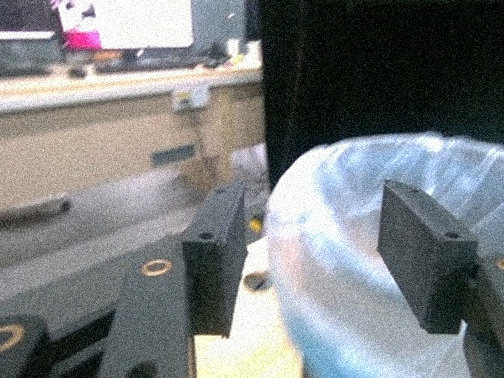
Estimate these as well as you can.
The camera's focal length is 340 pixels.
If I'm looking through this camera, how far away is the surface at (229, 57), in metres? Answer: 1.91m
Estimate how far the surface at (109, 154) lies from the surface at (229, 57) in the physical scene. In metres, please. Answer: 0.87m
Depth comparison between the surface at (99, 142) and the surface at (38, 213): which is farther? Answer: The surface at (38, 213)
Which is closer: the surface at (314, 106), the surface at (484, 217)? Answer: The surface at (484, 217)
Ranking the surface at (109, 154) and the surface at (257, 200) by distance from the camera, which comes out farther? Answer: The surface at (257, 200)
